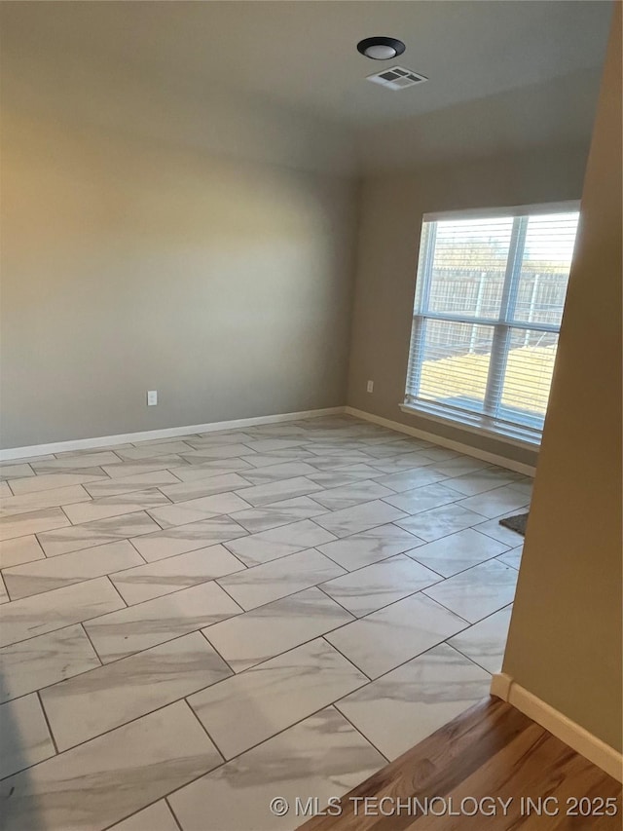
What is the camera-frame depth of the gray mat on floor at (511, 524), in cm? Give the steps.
Opposite edges: (498, 524), (527, 524)
True size across the line of sight ~ 16.7 cm
Size in the image = 527 - 498 = 29 px
Focal length ~ 550 px
Distance from the camera = focal length * true size / size in the image = 550 * 16.7 / 29 = 316.7 cm
